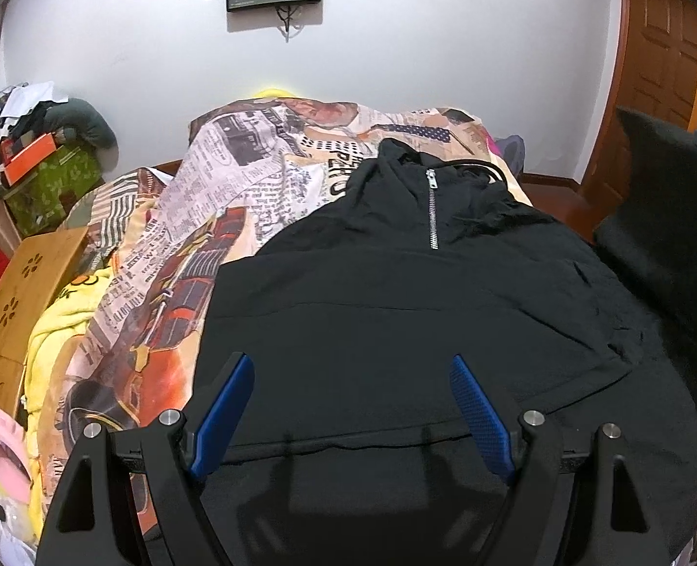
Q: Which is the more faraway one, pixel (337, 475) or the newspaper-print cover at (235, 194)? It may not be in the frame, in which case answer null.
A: newspaper-print cover at (235, 194)
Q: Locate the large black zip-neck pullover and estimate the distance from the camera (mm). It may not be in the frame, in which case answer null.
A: (423, 316), 260 millimetres
